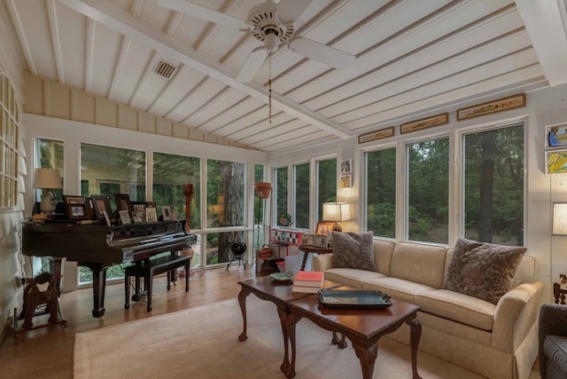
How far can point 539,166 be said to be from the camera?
105 inches

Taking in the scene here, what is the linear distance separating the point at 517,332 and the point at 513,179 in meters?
1.60

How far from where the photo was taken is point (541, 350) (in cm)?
177

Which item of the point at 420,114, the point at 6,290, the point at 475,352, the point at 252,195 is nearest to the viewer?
the point at 475,352

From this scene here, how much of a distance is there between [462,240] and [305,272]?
1.66 m

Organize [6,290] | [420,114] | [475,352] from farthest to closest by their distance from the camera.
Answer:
[420,114]
[6,290]
[475,352]

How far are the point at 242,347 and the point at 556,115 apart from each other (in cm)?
355

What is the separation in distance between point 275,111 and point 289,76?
38.7 inches

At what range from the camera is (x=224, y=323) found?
2.96 meters

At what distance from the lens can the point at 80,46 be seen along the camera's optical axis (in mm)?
2996

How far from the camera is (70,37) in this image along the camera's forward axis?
2838 mm

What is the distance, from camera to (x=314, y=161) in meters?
5.25

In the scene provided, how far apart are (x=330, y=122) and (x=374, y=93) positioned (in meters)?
0.99

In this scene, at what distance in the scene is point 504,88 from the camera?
2820mm

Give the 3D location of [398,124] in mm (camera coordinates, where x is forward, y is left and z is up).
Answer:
(3846, -1581, 891)

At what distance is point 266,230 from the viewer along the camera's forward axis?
6207mm

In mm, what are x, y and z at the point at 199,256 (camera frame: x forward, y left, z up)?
(5324, 1597, -1268)

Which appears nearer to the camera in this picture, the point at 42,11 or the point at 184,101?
the point at 42,11

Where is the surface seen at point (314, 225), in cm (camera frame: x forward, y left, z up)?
(518, -57, -67)

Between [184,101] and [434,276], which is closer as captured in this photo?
[434,276]

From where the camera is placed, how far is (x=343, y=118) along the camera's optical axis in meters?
4.04

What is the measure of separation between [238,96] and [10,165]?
2598 millimetres

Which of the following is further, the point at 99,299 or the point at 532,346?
the point at 99,299
